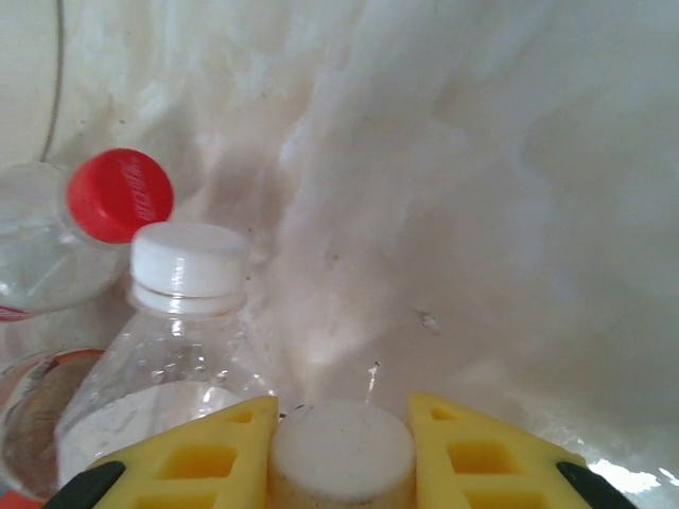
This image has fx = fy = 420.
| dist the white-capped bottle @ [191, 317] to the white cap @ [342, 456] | 6.2 centimetres |
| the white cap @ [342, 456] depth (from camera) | 6.7 centimetres |
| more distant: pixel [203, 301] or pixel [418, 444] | pixel [203, 301] |
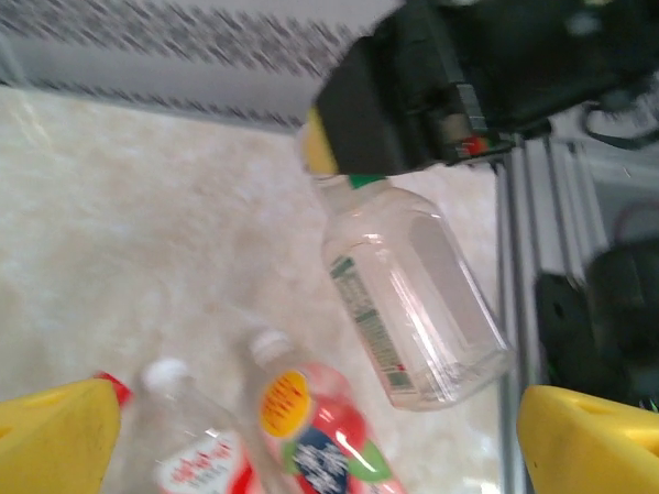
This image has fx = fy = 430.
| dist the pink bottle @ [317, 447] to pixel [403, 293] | 12.5 centimetres |
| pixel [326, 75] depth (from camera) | 54.0 centimetres |
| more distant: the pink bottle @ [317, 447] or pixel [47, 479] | the pink bottle @ [317, 447] |
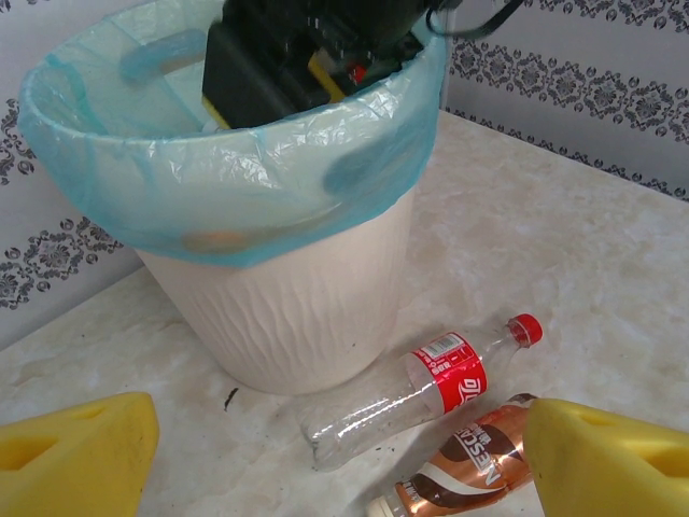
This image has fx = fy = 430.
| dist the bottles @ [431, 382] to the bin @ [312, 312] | 12.6 centimetres |
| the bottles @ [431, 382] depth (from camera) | 35.8 centimetres |
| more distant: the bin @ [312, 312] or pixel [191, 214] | the bin @ [312, 312] |
